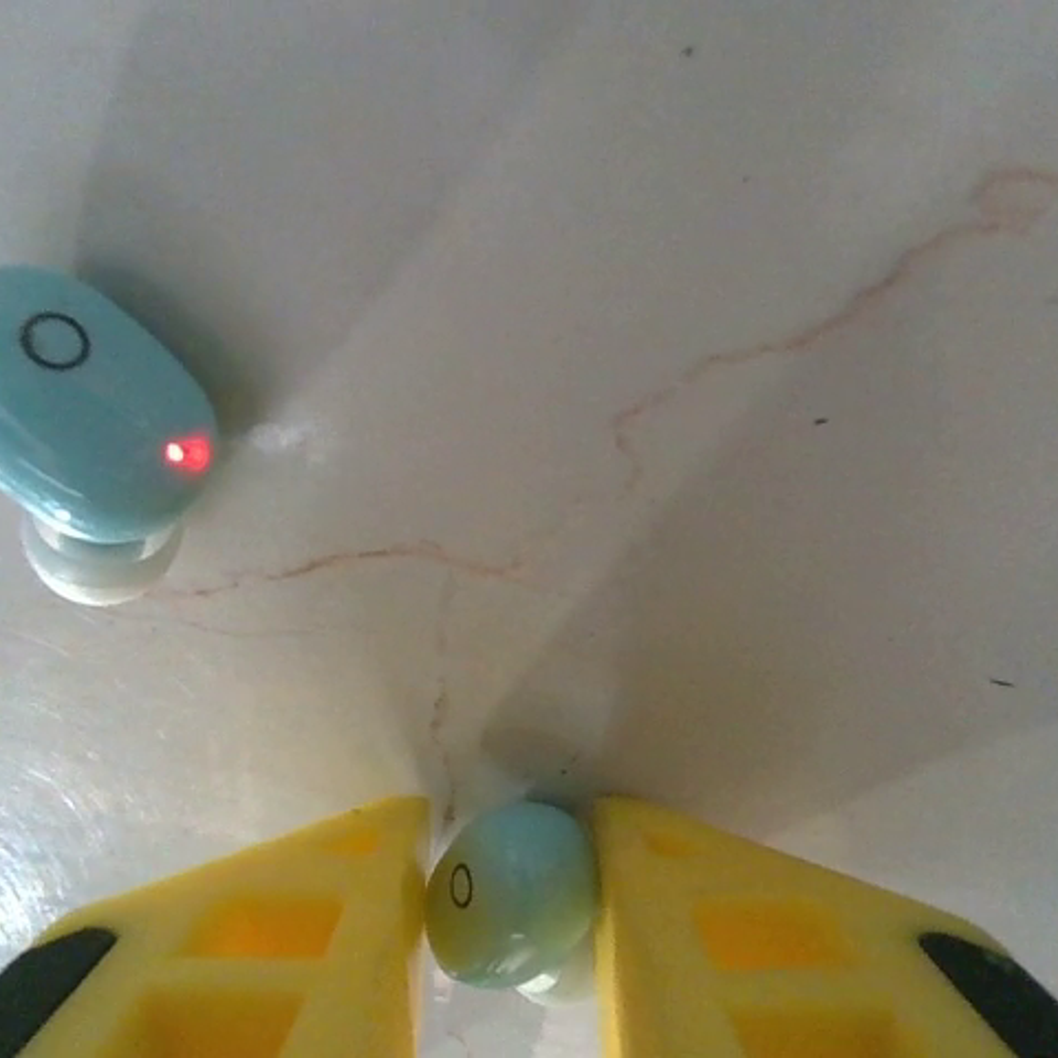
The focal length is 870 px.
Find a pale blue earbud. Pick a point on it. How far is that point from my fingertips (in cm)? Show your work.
Where the fingertips would meet: at (512, 839), depth ≈ 9.4 cm
Pale blue earbud: at (510, 889), depth ≈ 8.0 cm
Ahead = object depth - fingertip depth = 8.0 - 9.4 = -1.4 cm
Right of the fingertips ≈ 0.0 cm
Down from the fingertips ≈ 0.0 cm
Distance = √(ahead² + right² + down²) = √((-1.4)² + 0.0² + 0.0²) = 1.4 cm
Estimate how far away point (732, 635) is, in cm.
7.6
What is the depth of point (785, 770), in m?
0.084
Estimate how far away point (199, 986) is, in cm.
5.7
